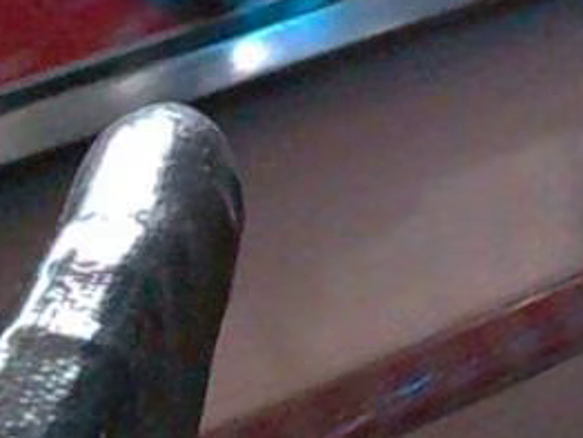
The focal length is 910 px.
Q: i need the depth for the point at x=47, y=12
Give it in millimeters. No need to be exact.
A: 276 millimetres
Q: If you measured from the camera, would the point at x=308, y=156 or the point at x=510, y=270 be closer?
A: the point at x=510, y=270
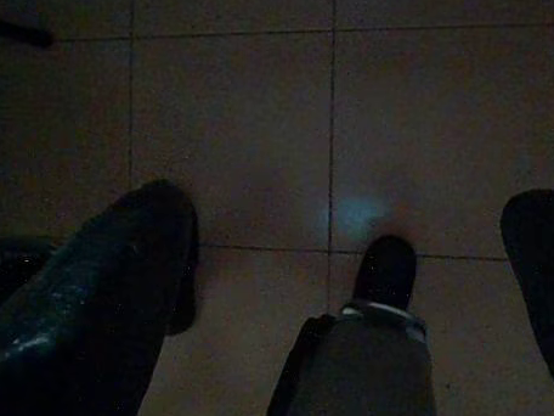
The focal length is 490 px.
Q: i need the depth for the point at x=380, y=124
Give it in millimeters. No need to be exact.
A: 657 millimetres
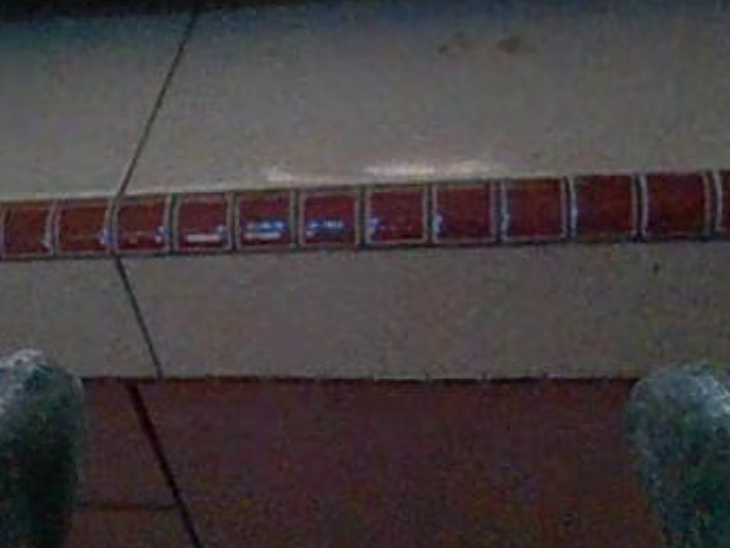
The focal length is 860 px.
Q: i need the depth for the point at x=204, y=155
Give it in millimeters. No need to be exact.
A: 276 millimetres
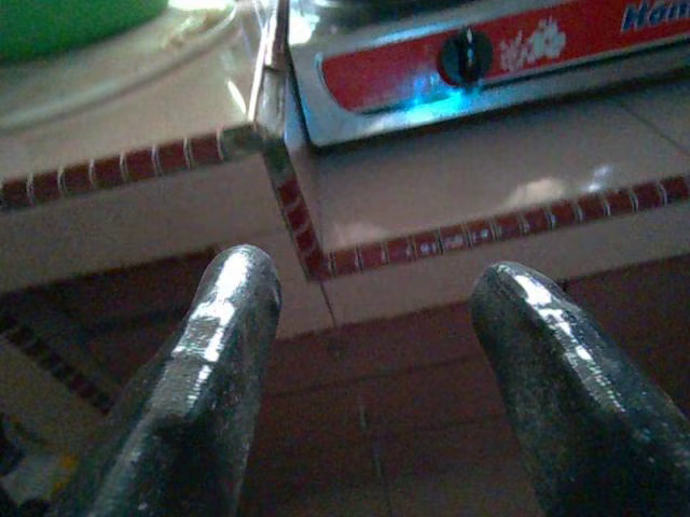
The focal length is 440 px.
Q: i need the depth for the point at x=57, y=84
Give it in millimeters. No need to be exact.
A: 352 millimetres
